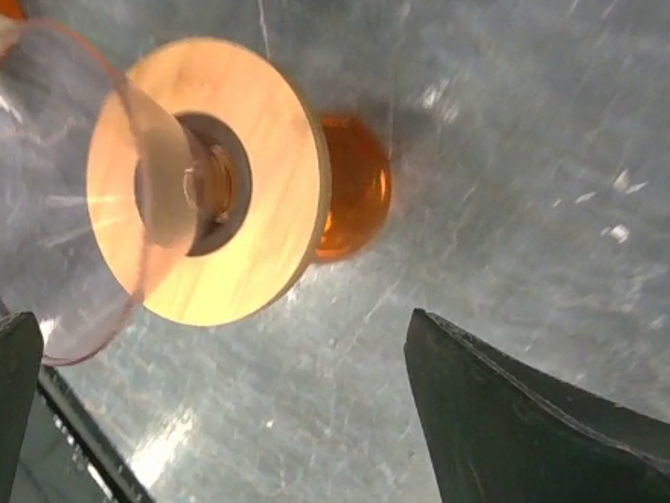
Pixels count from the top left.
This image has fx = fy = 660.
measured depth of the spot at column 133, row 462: 48.1 cm
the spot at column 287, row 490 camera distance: 43.0 cm
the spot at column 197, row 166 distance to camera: 25.4 cm
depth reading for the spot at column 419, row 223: 38.1 cm
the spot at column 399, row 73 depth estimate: 37.9 cm
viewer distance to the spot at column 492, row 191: 36.5 cm
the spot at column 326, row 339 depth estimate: 41.0 cm
